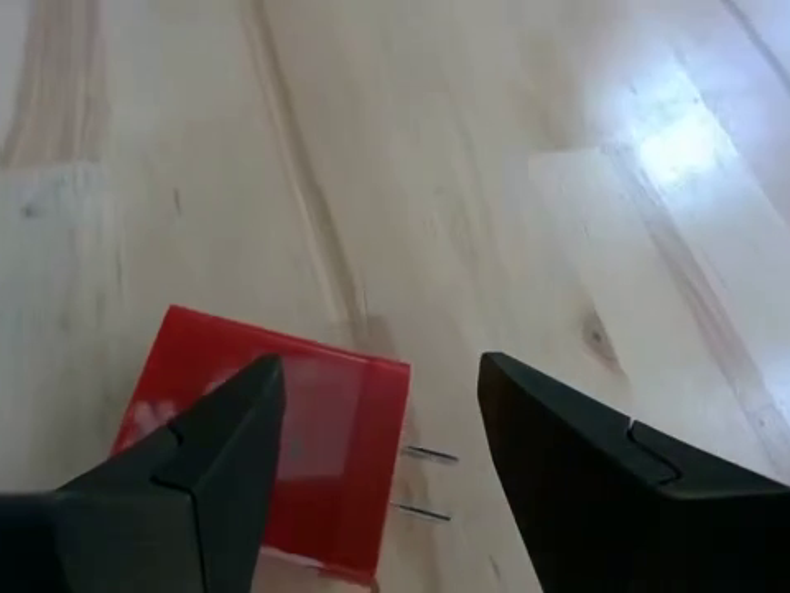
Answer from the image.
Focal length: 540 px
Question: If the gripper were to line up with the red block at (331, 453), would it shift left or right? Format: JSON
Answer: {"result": "left"}

